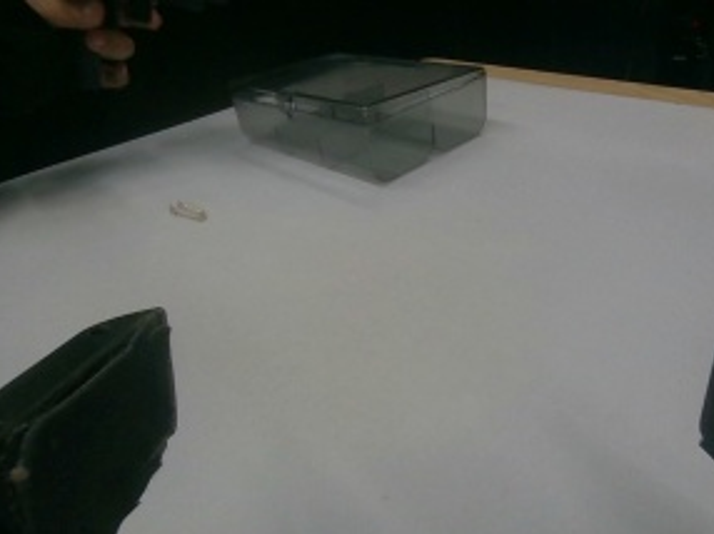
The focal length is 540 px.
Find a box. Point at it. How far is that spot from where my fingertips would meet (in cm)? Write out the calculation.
Where the fingertips would meet: at (424, 330), depth: about 11.2 cm
Box: at (360, 113), depth: about 35.2 cm
Ahead = object depth - fingertip depth = 35.2 - 11.2 = 24.0 cm
Right of the fingertips: about -2.2 cm
Down from the fingertips: about -12.7 cm
Total distance = sqrt(ahead^2 + right^2 + down^2) = sqrt(24.0^2 + (-2.2)^2 + (-12.7)^2) = 27.2 cm
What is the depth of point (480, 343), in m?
0.233
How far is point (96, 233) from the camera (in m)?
0.381
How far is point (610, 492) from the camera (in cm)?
16.9
